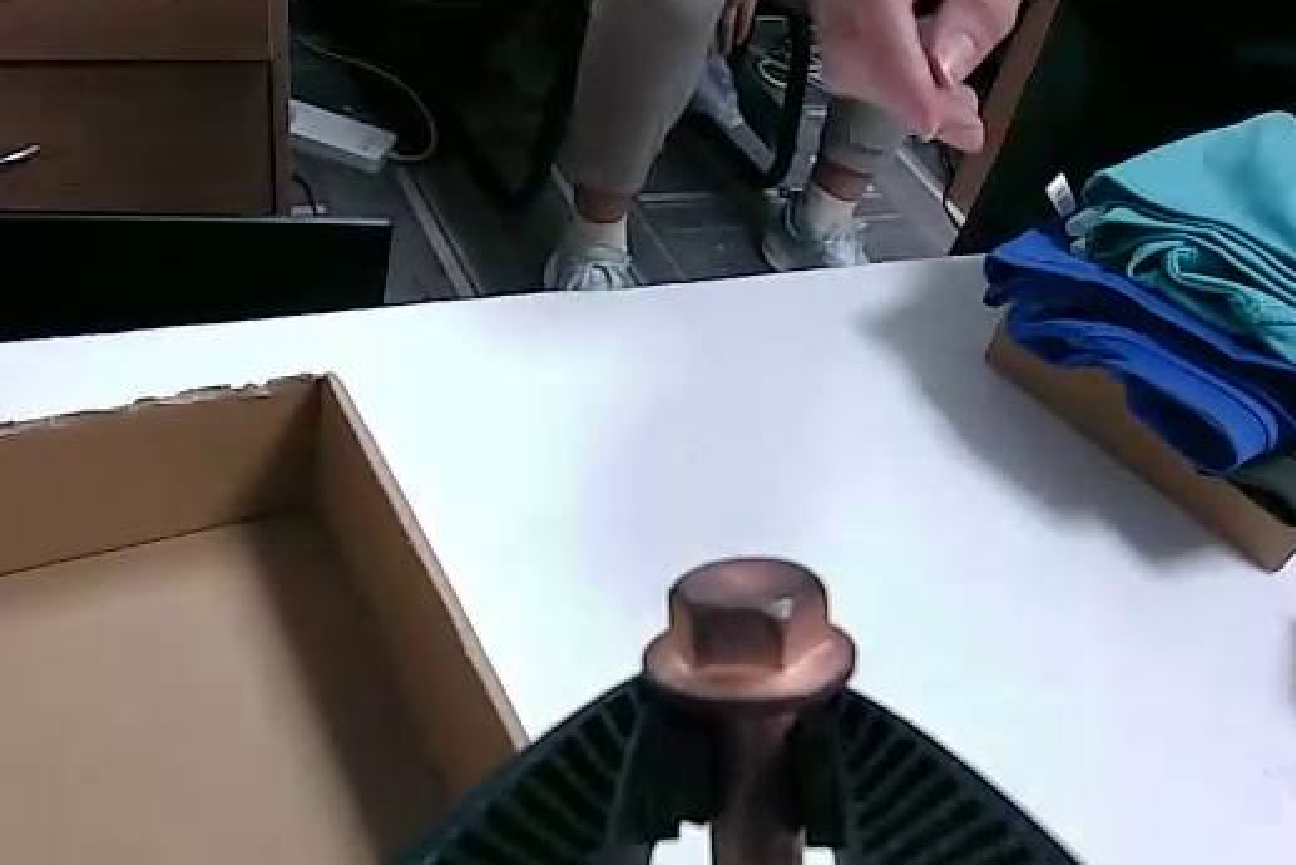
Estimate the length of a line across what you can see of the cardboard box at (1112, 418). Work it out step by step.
Real span ~ 13.8 cm
Edges: (996, 334), (1295, 550)
Apparent span = sqrt((1295 - 996)**2 + (550 - 334)**2) = 369 px
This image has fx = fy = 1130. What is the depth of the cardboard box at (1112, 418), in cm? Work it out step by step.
Depth = focal length * real span / apparent span = 1130 * 13.8 / 369 = 42.3 cm
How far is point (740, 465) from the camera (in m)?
0.385
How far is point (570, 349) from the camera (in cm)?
39.6
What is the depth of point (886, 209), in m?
1.758
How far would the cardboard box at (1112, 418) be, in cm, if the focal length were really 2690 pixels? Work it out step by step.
Depth = focal length * real span / apparent span = 2690 * 13.8 / 369 = 100.6 cm
